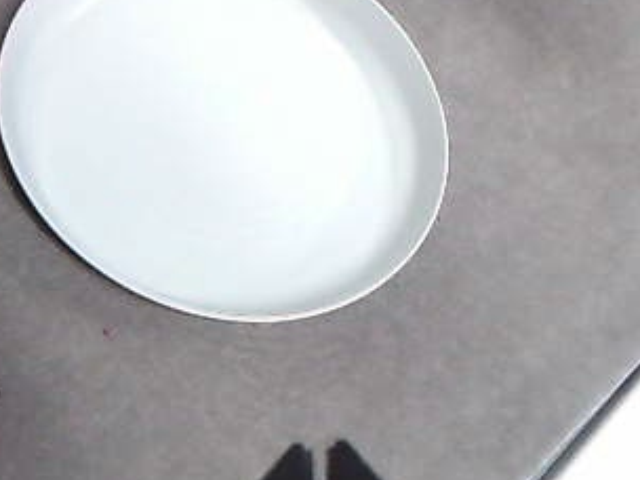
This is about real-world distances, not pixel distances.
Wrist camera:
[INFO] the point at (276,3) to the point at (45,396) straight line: 20.4 centimeters
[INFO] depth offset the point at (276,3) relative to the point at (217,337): 7.0 centimeters
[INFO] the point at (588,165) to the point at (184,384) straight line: 22.6 centimeters
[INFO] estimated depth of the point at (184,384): 35.0 centimeters
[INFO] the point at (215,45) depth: 41.3 centimeters
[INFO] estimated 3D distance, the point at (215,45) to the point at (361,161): 8.0 centimeters
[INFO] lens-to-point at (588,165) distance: 45.7 centimeters
